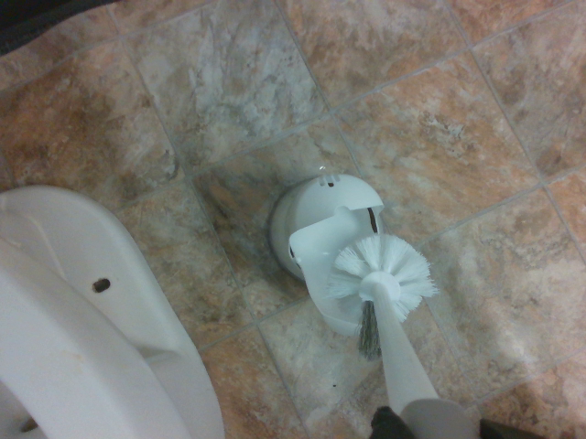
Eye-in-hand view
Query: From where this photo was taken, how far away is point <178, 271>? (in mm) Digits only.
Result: 670
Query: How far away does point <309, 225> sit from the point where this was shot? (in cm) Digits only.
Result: 50.5
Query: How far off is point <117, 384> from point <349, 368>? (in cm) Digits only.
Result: 39.9
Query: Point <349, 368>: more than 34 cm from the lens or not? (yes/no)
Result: Yes.
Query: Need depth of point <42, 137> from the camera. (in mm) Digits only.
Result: 686
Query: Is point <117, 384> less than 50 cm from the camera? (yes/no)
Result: Yes.
